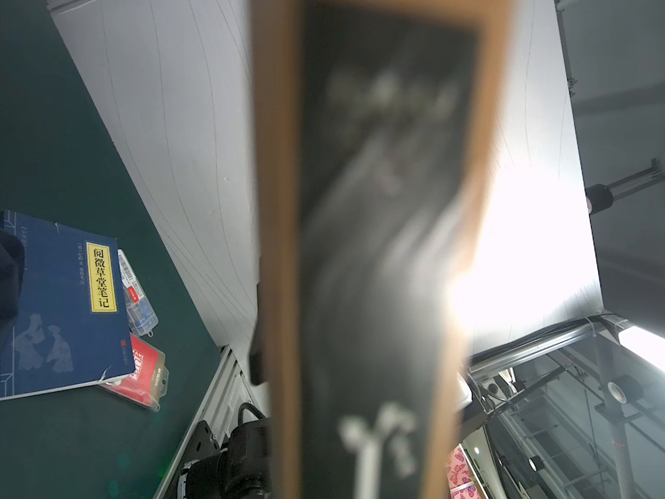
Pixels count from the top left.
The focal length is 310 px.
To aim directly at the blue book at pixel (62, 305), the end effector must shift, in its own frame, down.
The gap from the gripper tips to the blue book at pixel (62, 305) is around 16.2 in.
